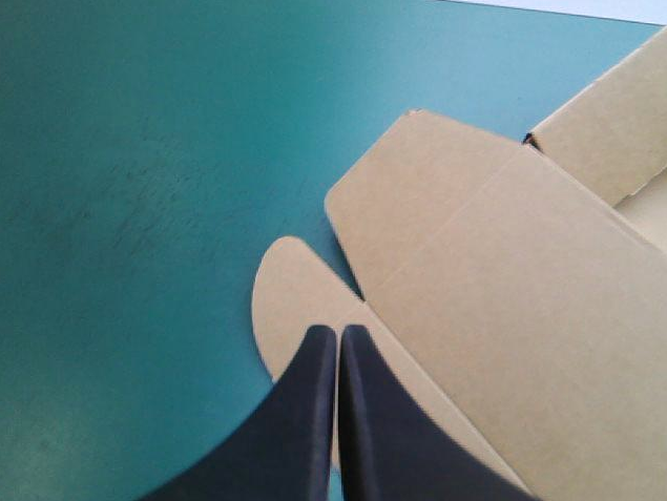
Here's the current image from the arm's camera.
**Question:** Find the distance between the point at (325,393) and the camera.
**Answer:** About 9.0 cm.

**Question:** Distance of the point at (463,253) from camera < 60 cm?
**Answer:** yes

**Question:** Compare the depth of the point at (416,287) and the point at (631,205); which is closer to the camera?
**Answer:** It's the point at (416,287).

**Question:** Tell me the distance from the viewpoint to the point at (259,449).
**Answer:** Somewhere near 7.3 cm.

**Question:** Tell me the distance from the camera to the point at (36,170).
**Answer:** 54.0 cm or so.

